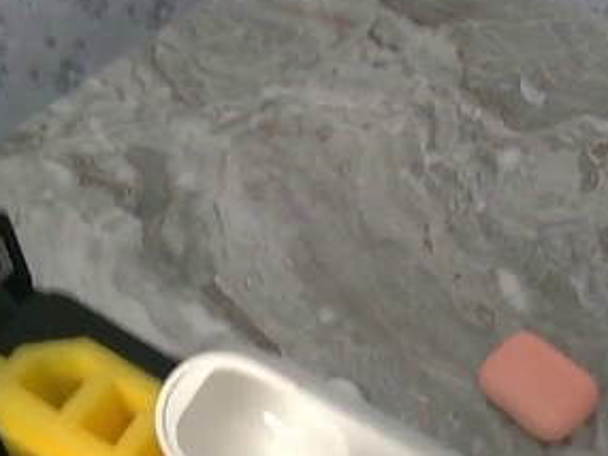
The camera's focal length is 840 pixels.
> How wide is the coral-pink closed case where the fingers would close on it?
Roughly 6.1 centimetres.
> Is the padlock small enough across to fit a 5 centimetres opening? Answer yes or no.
I can't spot any padlock.
